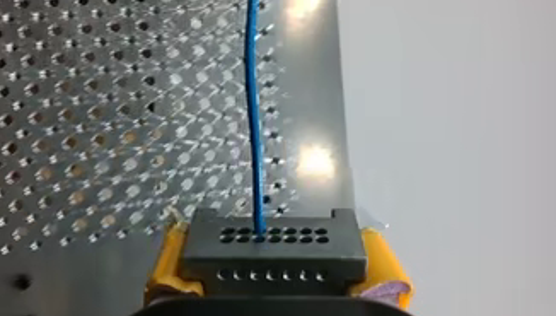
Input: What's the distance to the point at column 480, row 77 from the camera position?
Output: Around 110.5 cm.
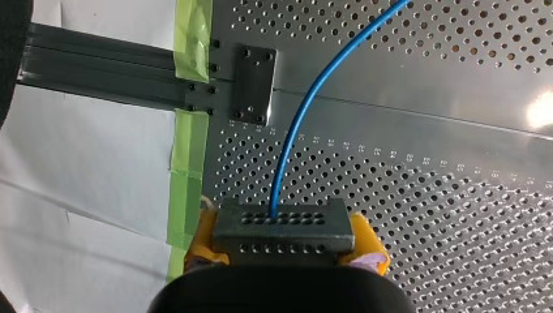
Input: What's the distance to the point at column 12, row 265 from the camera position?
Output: Around 73.2 cm.
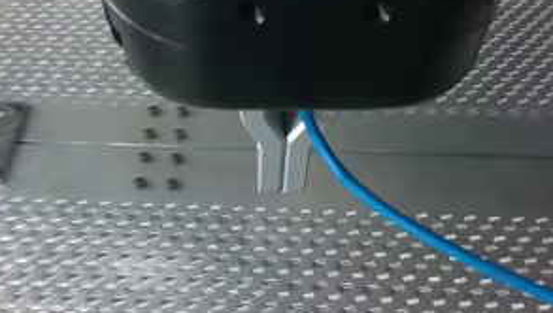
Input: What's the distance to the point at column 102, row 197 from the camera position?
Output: Around 50.8 cm.
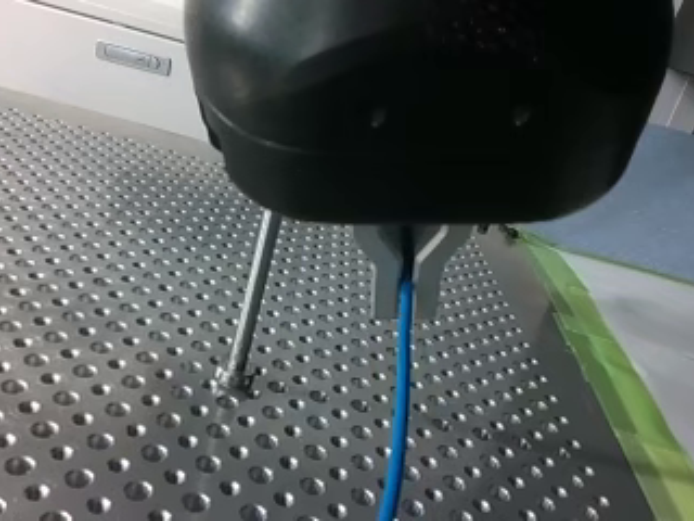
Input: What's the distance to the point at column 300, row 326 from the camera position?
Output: Around 36.0 cm.
